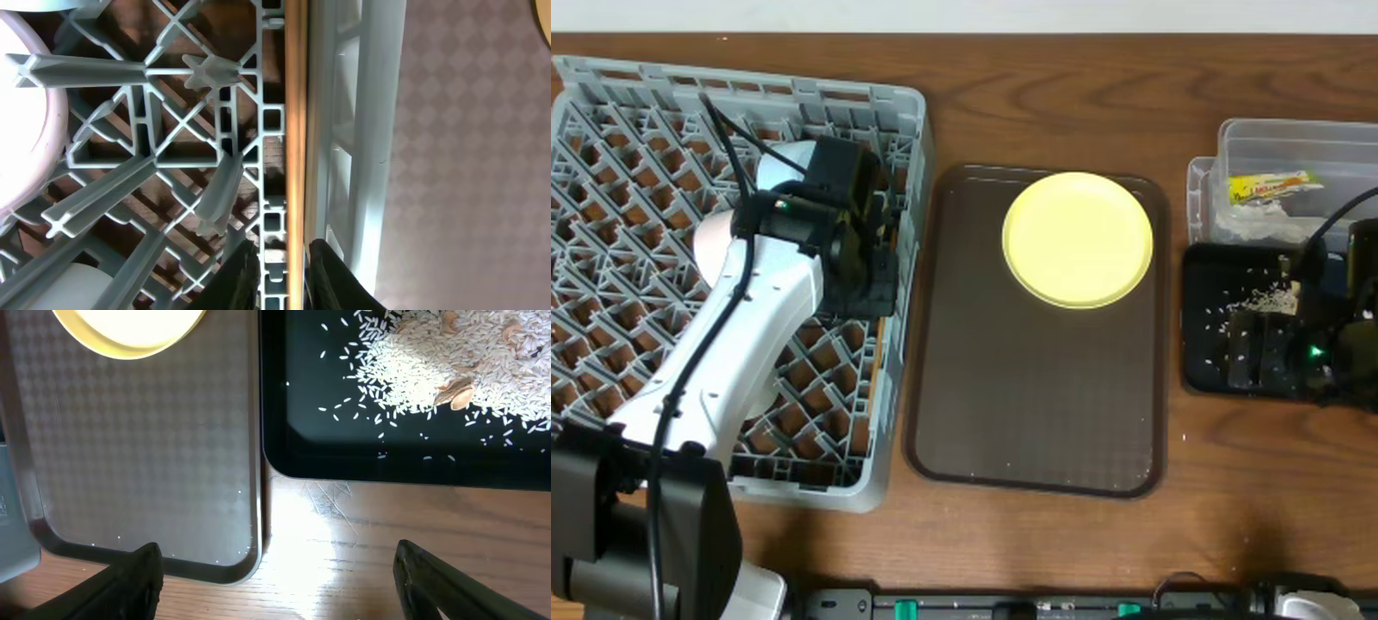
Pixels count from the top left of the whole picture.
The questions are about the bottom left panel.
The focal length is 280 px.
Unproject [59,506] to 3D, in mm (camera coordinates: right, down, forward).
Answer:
(-257, 52, 334)

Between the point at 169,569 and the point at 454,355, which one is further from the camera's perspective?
the point at 169,569

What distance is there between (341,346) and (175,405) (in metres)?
0.159

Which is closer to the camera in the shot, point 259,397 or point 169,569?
point 259,397

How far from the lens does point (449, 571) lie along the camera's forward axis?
0.071 meters

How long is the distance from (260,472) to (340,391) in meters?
0.097

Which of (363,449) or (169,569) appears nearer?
(363,449)

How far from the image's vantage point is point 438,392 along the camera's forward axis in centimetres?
20.7

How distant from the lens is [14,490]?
32.9 cm

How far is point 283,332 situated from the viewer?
0.744ft

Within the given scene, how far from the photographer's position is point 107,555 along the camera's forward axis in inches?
12.89

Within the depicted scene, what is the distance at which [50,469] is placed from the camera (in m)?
0.325

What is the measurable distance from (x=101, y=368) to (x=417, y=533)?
33.8cm

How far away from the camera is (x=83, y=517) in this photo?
1.078 feet

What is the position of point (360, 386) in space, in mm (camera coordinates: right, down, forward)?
(70, -61, 221)

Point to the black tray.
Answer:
(345, 451)

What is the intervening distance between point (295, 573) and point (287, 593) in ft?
0.079

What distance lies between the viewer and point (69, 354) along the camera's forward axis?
11.22 inches
